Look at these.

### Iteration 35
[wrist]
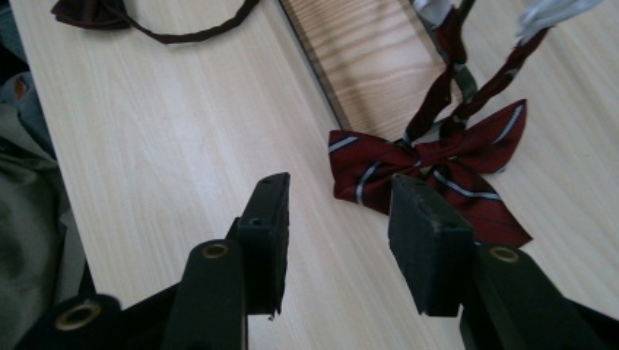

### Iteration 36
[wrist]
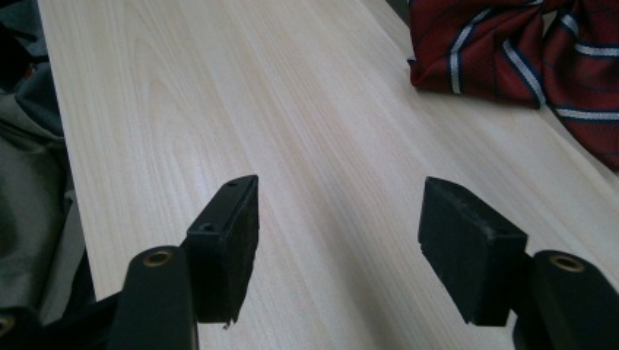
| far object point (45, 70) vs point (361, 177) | point (45, 70) |
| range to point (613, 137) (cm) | 15 |
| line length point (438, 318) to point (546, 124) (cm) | 11 |
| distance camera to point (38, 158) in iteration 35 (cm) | 35 |
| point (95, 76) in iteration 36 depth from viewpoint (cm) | 22 |
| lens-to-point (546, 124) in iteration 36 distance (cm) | 16 |
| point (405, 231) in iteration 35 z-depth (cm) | 9 |
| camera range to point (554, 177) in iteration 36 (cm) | 15 |
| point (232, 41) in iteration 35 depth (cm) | 27 |
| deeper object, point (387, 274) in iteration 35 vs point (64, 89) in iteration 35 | point (64, 89) in iteration 35 |
